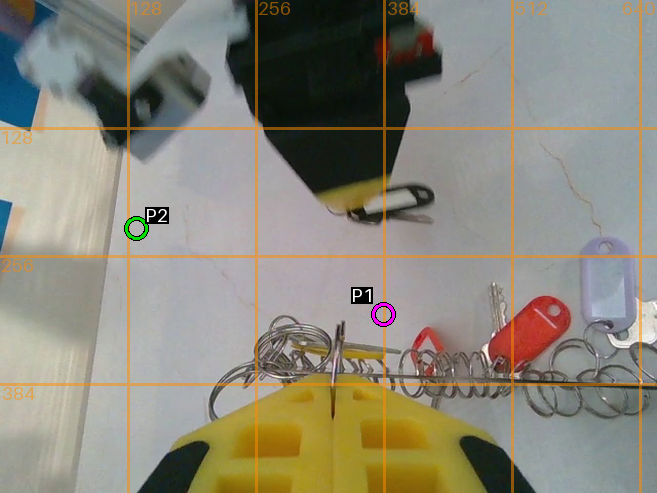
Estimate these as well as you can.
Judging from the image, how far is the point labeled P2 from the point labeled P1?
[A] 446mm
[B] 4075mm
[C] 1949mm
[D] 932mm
A
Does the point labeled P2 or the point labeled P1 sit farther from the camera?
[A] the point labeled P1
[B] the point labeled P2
B
